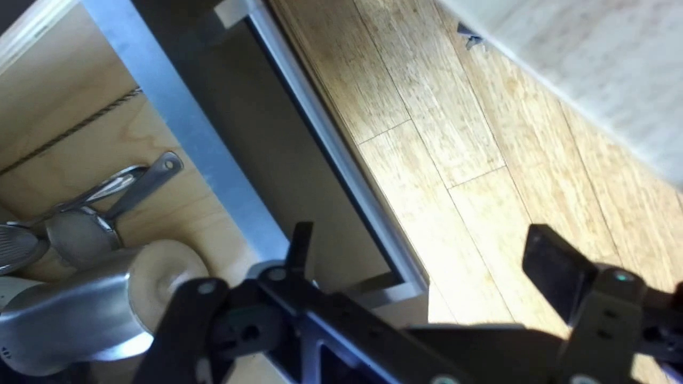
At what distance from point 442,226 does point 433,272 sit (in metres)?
0.15

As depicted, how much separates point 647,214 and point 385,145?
1.999 feet

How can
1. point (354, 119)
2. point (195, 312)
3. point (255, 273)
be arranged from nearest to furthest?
point (195, 312) < point (255, 273) < point (354, 119)

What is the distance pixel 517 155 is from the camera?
887 mm

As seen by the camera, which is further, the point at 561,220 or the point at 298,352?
the point at 561,220

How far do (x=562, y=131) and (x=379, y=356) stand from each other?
915 millimetres

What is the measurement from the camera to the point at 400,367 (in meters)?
0.07

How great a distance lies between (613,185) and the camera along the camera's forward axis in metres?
0.87

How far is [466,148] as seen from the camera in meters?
0.90

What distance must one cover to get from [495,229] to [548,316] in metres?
0.31

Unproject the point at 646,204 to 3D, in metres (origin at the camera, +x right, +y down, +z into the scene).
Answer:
(0.676, 0.024, 0.875)

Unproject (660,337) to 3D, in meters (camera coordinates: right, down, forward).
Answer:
(0.091, 0.041, 0.113)

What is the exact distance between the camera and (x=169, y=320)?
0.308 feet

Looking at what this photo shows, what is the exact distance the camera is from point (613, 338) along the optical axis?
0.08 m

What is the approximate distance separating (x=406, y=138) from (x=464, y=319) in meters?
0.56

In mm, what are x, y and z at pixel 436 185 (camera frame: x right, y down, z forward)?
(226, -20, 957)

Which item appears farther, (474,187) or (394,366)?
(474,187)

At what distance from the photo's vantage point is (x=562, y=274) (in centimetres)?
13.3

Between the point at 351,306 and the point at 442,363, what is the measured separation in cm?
2.6

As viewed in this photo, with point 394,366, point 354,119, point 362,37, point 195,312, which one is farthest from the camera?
point 354,119

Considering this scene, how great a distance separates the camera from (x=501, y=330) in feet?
0.31

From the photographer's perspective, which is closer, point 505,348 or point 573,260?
point 505,348

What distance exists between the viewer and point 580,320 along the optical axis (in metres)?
0.09
